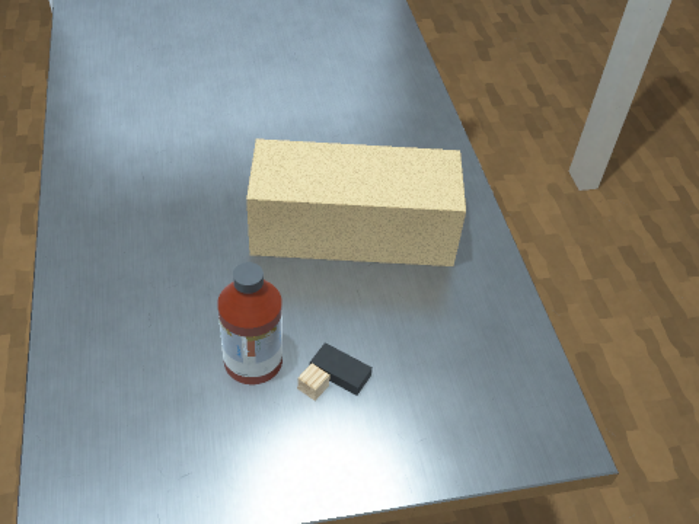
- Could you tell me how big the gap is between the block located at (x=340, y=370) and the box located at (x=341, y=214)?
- 14 centimeters
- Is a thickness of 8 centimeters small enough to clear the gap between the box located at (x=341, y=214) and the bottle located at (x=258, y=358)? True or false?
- True
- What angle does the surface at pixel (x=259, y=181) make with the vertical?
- 90°
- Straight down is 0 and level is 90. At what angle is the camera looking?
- 41°
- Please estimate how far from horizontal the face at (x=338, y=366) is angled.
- 1°
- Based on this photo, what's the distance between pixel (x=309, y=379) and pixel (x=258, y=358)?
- 6 centimeters
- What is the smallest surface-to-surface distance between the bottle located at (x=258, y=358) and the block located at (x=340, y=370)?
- 3 centimeters
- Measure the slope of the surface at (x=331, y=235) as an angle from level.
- 90°
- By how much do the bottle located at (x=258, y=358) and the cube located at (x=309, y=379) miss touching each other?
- 3 centimeters
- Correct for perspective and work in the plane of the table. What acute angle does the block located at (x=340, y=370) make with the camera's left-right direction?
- 31°
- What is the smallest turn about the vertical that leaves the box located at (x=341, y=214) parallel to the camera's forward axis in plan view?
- 88°
